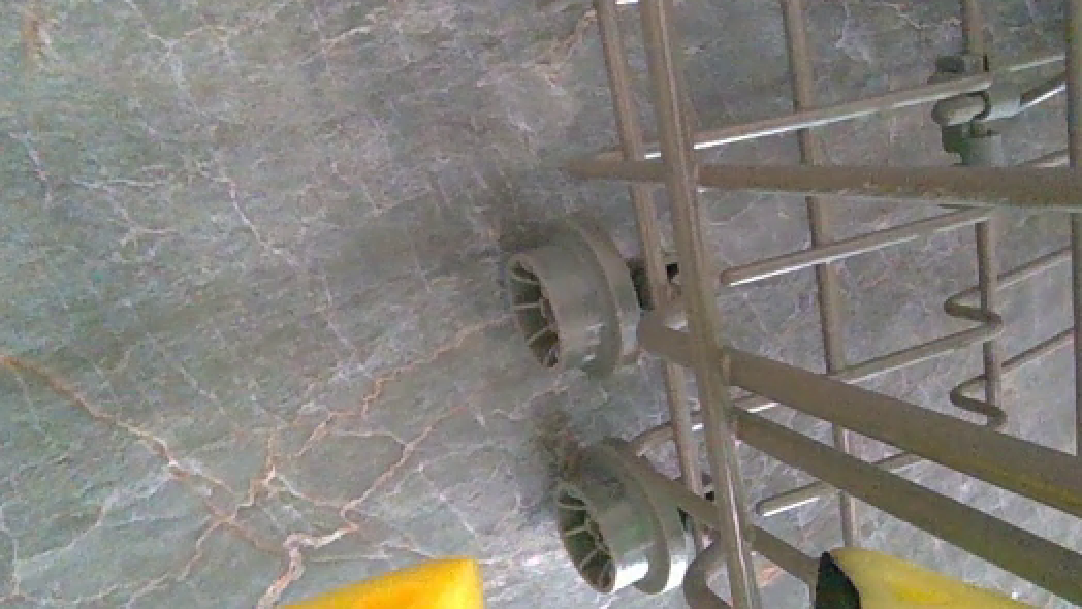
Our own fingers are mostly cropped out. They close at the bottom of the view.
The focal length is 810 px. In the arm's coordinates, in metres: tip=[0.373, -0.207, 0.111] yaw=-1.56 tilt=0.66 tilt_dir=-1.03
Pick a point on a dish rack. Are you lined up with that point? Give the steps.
Dish rack: at (641, 527)
Where the gripper would land, going straight down: (402, 408)
Offset right in the picture ≈ 0.036 m
Offset up in the picture ≈ -0.022 m
Picture right, in the arm's axes = (cos(yaw), sin(yaw)) = (cos(-1.56), sin(-1.56)) = (0.011, -1.000)
Picture up, in the arm's axes = (-sin(yaw), cos(yaw)) = (1.000, 0.011)
Move = offset right × picture right + offset up × picture up = 0.036 × (0.011, -1.000) + (-0.022) × (1.000, 0.011) = (-0.022, -0.036) m
Goal = tip + move = (0.373, -0.207) + (-0.022, -0.036) = (0.351, -0.243) m
Length of the move = √((-0.022)² + (-0.036)²) = 0.042 m
Lined up (within 0.02 m)? 0.042 ≥ 0.02, so no
